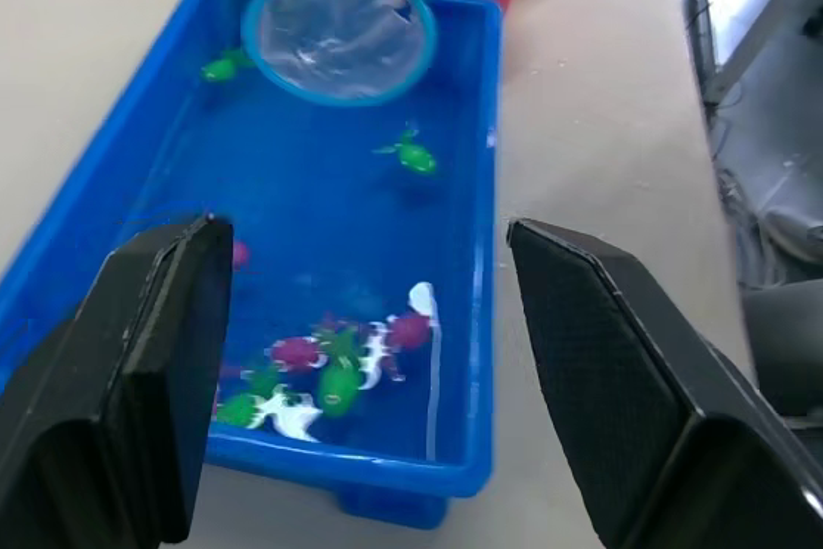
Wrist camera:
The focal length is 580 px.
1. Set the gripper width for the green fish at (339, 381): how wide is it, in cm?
1.7 centimetres
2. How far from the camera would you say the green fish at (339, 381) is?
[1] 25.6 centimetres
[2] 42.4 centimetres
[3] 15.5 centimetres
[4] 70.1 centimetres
1
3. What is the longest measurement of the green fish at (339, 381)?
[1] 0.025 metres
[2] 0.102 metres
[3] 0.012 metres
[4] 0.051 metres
1
